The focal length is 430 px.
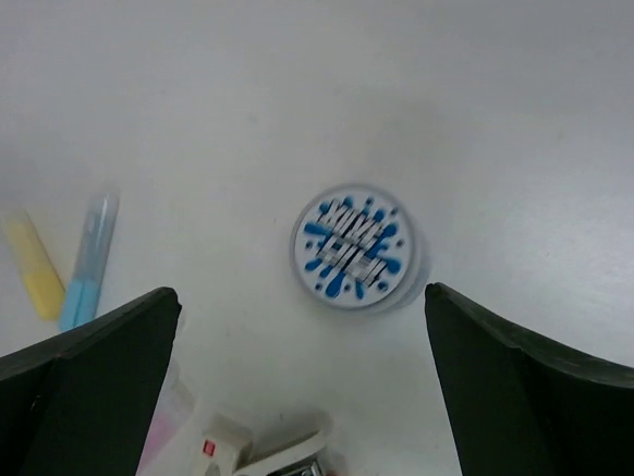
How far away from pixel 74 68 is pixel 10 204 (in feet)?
0.459

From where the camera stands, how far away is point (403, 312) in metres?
0.263

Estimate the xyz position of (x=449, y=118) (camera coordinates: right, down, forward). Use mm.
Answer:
(85, -77, 276)

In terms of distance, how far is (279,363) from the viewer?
282 mm

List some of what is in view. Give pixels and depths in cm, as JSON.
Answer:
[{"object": "blue-and-white tub", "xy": [356, 247], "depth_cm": 20.8}]

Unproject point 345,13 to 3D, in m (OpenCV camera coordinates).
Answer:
(0.021, -0.165, 0.315)

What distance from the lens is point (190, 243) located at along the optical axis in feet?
1.054

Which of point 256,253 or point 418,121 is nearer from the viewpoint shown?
point 418,121

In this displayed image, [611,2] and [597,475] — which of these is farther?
[611,2]

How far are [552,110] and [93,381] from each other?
273mm

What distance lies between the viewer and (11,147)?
0.406 m

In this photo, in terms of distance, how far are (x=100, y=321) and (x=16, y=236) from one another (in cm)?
34.3

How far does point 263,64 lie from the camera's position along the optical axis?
12.96 inches

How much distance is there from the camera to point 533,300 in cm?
24.1

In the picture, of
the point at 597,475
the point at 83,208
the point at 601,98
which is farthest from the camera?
the point at 83,208

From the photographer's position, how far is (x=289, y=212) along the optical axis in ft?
0.982

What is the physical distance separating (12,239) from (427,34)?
0.384 metres

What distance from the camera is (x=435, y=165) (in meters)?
0.273
